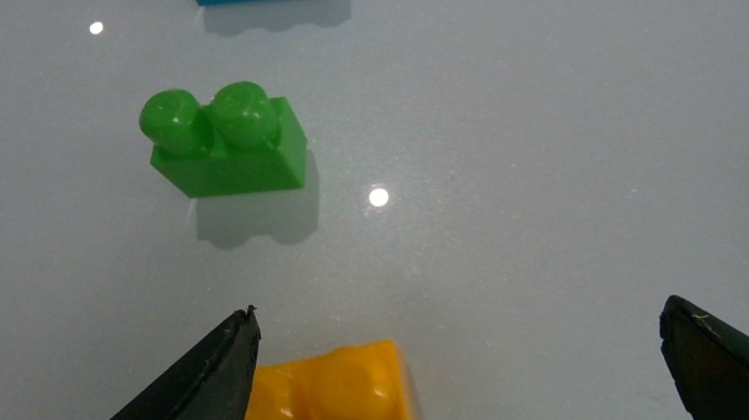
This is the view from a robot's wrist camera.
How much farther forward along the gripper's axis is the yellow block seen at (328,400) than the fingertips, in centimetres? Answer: Roughly 3.1 cm ahead of the tips.
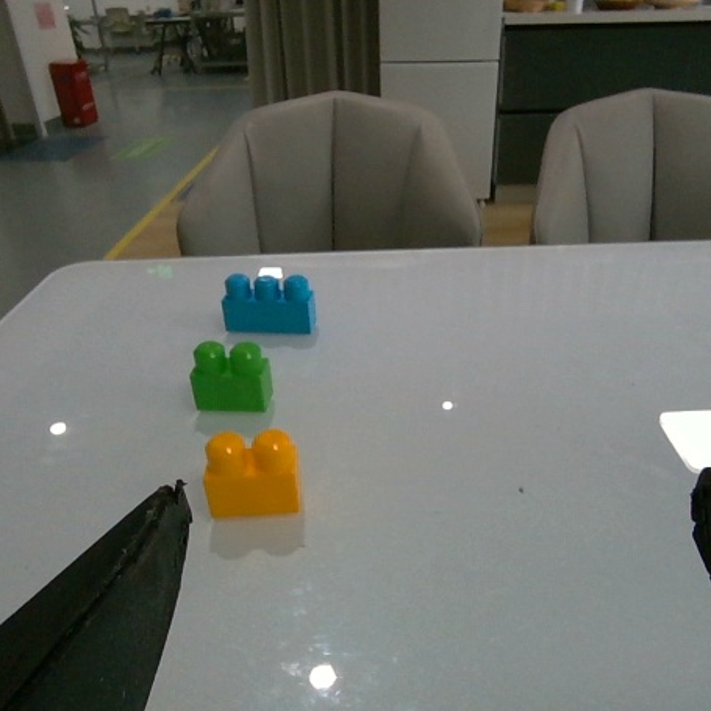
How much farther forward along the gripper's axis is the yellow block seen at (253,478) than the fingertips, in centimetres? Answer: Roughly 24.5 cm ahead of the tips.
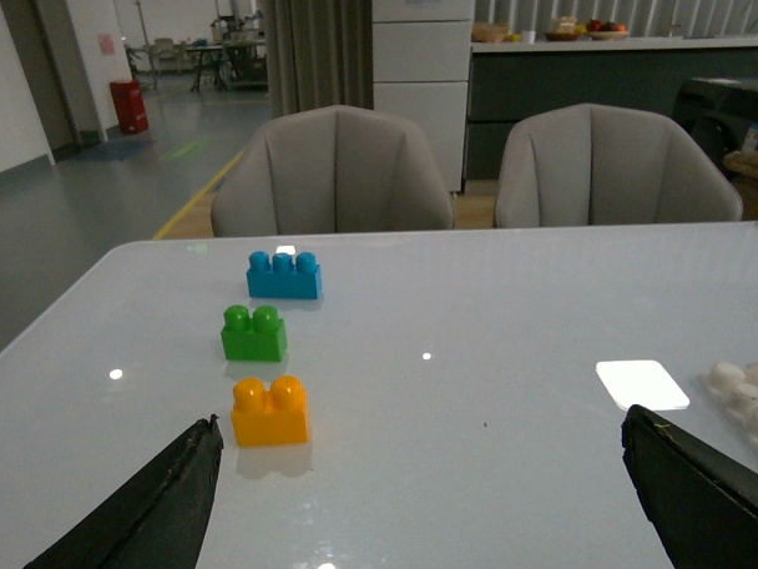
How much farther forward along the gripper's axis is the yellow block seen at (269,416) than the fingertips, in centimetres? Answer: Roughly 24.3 cm ahead of the tips.
